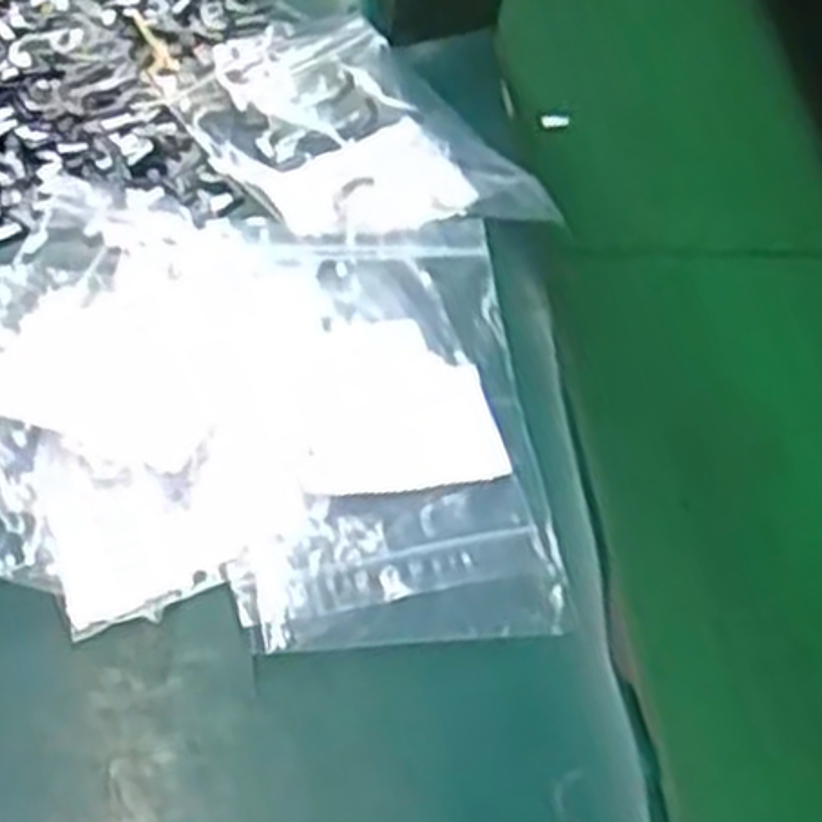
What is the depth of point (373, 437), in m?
0.41
